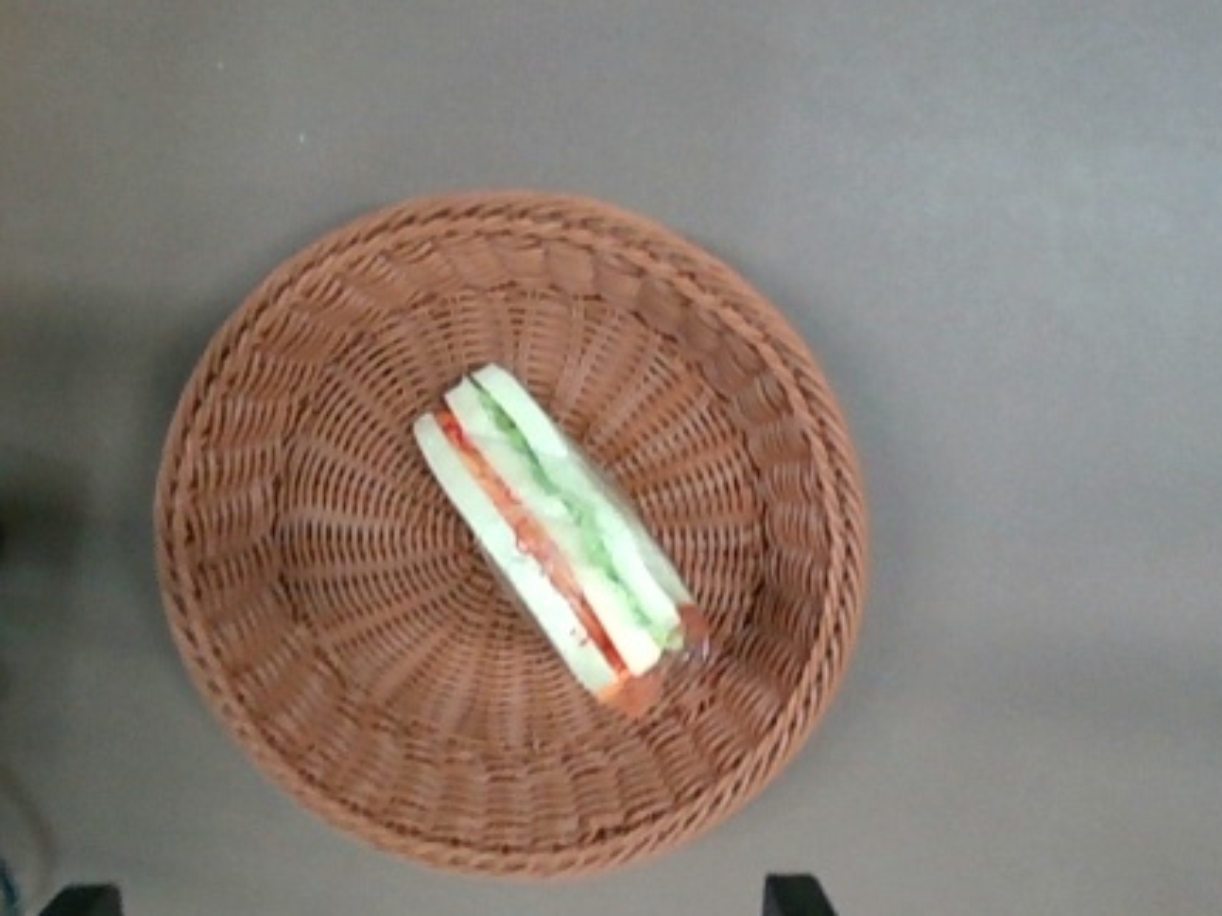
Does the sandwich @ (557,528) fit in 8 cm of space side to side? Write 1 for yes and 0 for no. 1
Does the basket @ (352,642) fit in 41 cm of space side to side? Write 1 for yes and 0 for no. 1
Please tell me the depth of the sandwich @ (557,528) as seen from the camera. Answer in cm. 40.9 cm from the camera.
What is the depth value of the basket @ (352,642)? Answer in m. It's about 0.513 m away.
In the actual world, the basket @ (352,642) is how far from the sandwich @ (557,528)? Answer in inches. Looks like 6.0 in.
